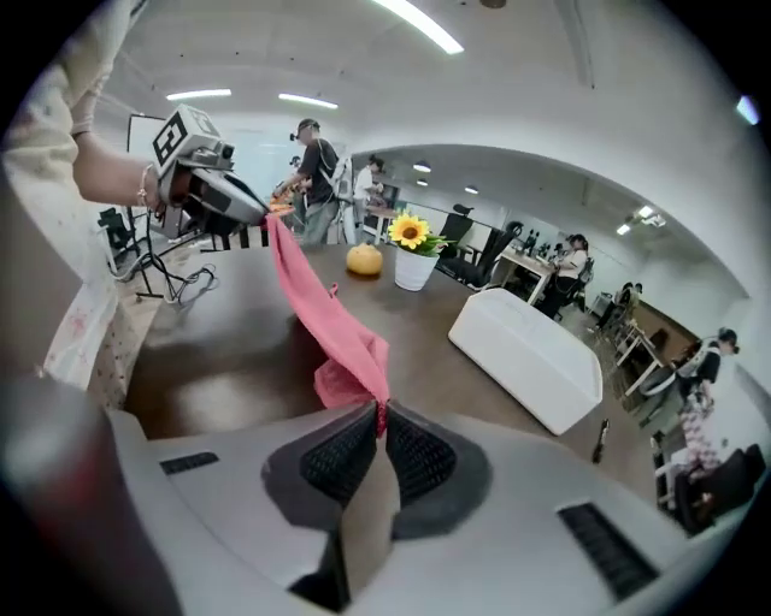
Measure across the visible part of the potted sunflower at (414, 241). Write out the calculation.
Actual span ≈ 15.8 cm
Edges: (395, 278), (425, 221)
Apparent span = √((425 − 395)² + (278 − 221)²) = 64 px
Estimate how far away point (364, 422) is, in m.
0.091
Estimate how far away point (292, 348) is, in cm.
23.5
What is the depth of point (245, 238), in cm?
123.7
